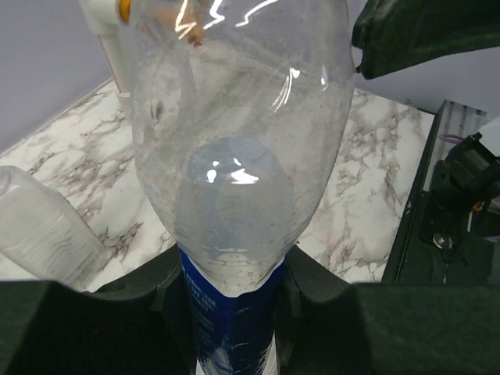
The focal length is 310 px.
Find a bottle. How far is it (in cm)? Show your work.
Location: (45, 237)
Opposite edges: (19, 266), (63, 197)
Apparent size = √((63 - 19)² + (266 - 197)²) = 82 px
Actual size ≈ 8.9 cm
Distance from the camera = focal length × actual size / apparent size = 310 × 8.9 / 82 = 33.6 cm
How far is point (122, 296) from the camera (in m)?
0.063
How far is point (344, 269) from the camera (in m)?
0.477
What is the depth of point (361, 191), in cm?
56.5
